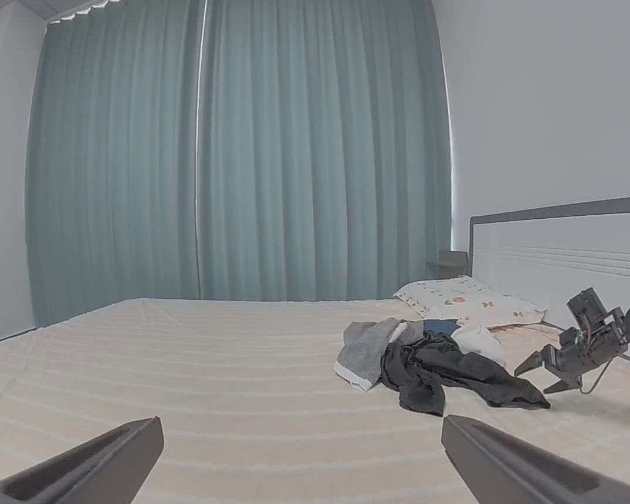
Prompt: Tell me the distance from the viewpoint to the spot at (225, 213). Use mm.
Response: roughly 1971 mm

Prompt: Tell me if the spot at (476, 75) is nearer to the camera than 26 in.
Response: no

